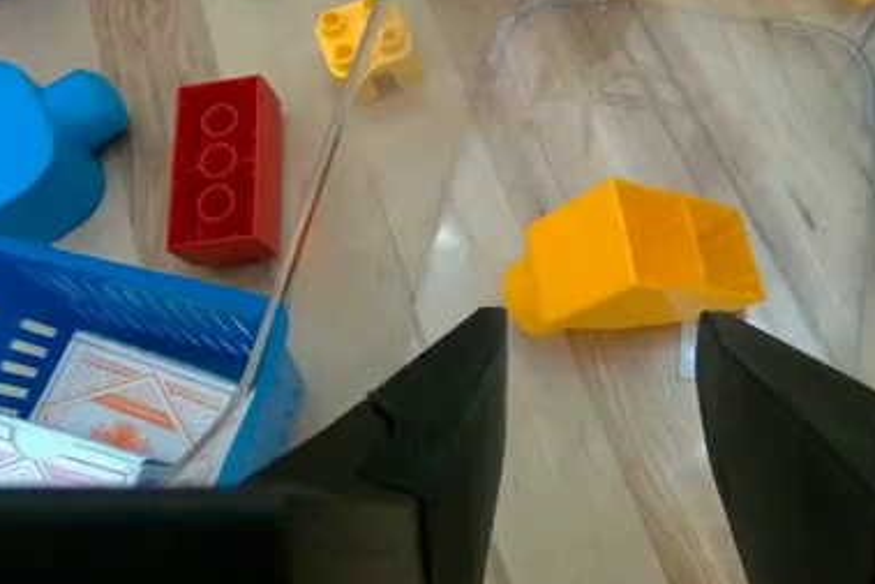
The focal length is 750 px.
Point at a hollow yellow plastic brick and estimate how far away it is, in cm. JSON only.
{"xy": [638, 261], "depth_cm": 20.0}
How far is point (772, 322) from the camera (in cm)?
25.0
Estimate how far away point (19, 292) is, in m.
0.234
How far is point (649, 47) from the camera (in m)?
0.293
